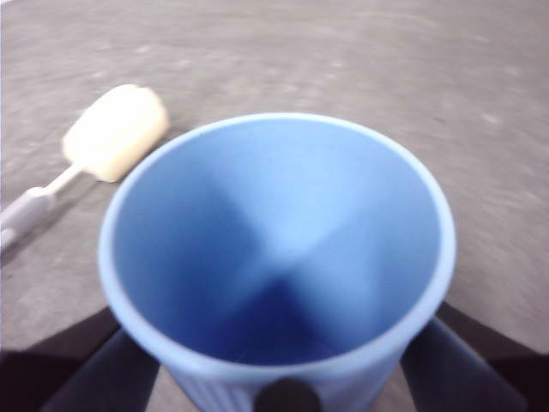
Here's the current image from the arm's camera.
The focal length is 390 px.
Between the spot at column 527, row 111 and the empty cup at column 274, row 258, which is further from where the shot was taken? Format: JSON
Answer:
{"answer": "spot at column 527, row 111"}
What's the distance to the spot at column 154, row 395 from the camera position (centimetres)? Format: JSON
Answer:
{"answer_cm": 19.0}
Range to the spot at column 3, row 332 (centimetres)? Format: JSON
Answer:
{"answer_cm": 22.7}
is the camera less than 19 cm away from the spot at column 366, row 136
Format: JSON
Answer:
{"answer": true}
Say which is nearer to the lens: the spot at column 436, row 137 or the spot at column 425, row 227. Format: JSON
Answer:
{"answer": "spot at column 425, row 227"}
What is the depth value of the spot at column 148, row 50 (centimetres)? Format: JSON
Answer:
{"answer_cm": 49.7}
